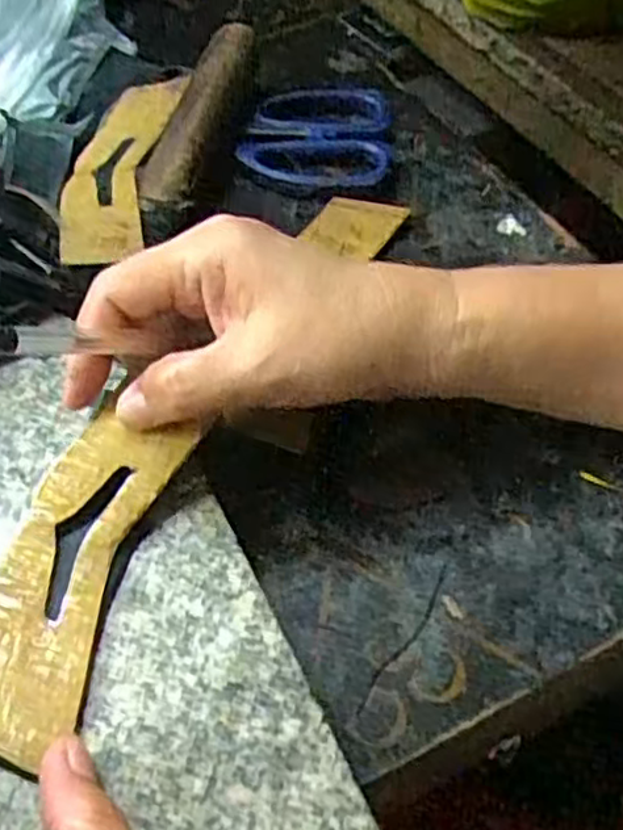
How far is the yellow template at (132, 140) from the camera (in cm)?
40.0
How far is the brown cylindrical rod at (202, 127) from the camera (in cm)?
42.2
